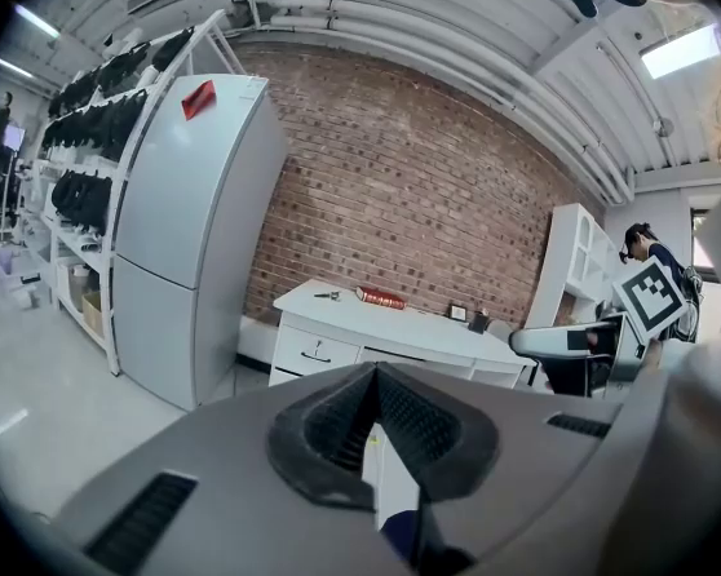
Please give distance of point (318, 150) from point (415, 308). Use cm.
121 centimetres

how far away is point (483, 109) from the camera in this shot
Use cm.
101 centimetres

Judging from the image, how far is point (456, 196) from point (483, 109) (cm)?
88 centimetres

